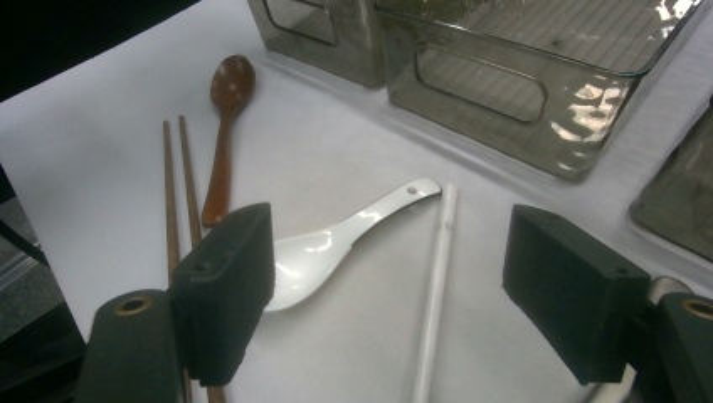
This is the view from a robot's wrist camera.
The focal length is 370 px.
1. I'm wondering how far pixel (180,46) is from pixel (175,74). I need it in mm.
56mm
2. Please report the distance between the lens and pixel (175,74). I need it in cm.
36.3cm
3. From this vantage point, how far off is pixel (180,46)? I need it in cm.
39.7cm
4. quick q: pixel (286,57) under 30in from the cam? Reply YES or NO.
YES
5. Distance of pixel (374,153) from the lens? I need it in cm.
25.8cm
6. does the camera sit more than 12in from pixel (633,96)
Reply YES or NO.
NO
